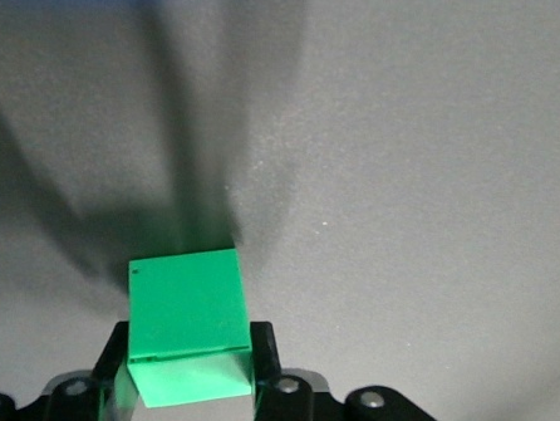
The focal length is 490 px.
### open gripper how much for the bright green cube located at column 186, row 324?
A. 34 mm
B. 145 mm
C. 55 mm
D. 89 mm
A

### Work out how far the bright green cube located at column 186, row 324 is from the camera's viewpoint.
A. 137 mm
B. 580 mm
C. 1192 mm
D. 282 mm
A

